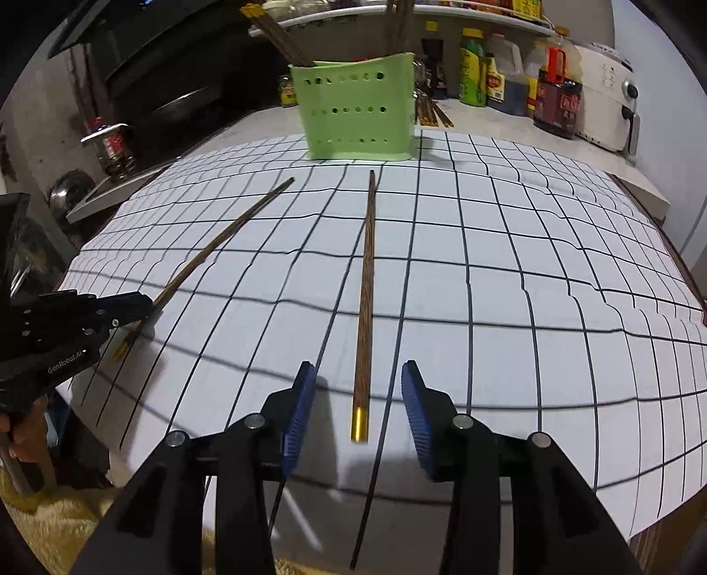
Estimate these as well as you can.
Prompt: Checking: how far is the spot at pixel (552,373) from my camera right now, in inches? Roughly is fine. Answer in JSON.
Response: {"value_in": 5}

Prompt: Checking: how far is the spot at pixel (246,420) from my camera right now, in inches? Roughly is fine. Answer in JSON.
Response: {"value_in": 3}

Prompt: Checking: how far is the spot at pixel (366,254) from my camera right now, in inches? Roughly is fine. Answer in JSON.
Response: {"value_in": 7}

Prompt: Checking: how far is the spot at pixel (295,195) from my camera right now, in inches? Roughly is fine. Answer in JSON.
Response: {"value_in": 10}

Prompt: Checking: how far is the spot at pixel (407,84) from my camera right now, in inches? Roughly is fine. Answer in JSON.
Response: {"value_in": 9}

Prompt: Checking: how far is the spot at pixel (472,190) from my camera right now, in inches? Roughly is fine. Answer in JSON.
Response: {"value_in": 9}

